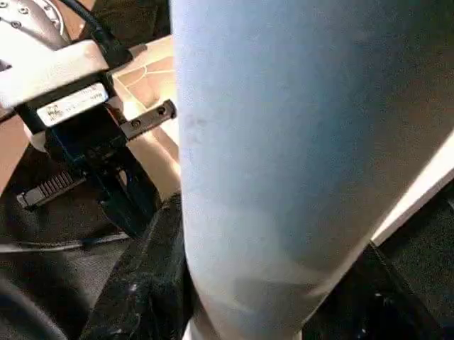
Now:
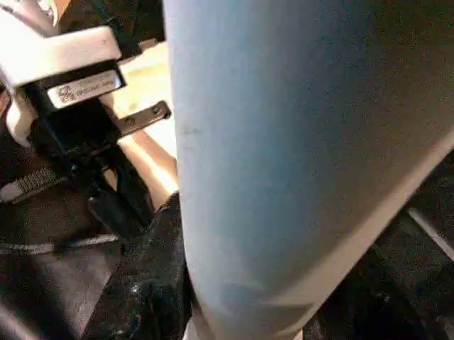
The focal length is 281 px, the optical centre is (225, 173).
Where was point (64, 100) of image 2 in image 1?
[53, 118]
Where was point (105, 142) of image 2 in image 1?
[109, 147]
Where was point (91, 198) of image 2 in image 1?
[102, 201]
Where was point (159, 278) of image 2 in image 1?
on the gripper
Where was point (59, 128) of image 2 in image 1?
[67, 137]
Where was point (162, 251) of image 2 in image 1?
on the gripper
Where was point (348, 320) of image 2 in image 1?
on the gripper
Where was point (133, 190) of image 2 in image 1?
[141, 192]
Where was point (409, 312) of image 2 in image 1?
on the gripper
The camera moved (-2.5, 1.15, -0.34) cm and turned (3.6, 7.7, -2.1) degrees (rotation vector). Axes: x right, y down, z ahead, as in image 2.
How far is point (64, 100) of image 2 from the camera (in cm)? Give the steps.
Same point in image 1: (53, 118)
Lens distortion: small
Without the rotation = (53, 118) rotated by (-3.6, -7.7, 2.1) degrees = (1, 124)
Parallax in x = 1 - 64 = -63 px
Pixels from centre = 1 - 225 = -224 px
Depth = (focal length * move right - pixels from centre * move ahead) / parallax = (281 * (-2.5) - (-224) * (-0.34)) / (-63) = (-702.5 - 76.16) / (-63) = -778.66 / (-63) = 12.4 cm
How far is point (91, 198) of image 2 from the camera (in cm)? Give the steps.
Same point in image 1: (102, 201)
Lens distortion: small
Without the rotation = (102, 201) rotated by (-3.6, -7.7, 2.1) degrees = (51, 216)
Parallax in x = 51 - 91 = -40 px
Pixels from centre = 51 - 225 = -174 px
Depth = (focal length * move right - pixels from centre * move ahead) / parallax = (281 * (-2.5) - (-174) * (-0.34)) / (-40) = (-702.5 - 59.16) / (-40) = -761.66 / (-40) = 19.0 cm
